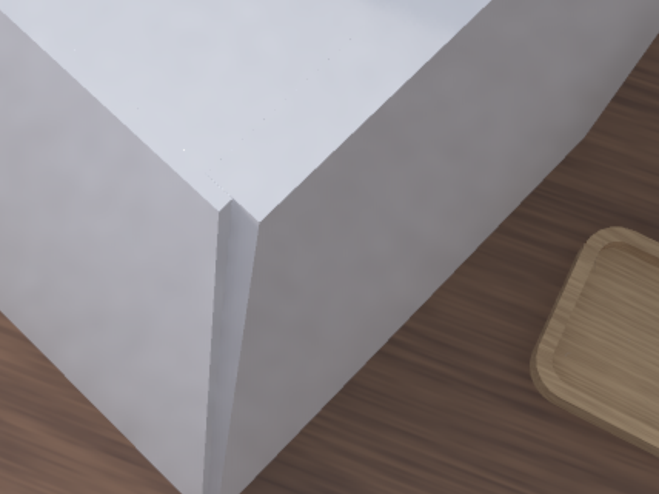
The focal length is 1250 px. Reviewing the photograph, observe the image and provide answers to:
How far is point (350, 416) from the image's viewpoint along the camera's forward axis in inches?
24.71

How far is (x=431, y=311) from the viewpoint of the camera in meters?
0.651

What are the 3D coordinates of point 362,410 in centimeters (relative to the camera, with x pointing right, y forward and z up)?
(1.6, 62.9, -8.1)

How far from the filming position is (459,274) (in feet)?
2.162

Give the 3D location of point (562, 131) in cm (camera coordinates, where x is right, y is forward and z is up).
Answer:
(10.3, 56.6, 5.1)

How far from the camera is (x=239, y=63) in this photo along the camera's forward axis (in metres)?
0.233

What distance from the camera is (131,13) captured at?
23.4 cm

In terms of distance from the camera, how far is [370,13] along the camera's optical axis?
239mm

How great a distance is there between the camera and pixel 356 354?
56.3cm

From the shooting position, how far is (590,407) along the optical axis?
0.629 m

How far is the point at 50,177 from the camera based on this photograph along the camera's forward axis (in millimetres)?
307
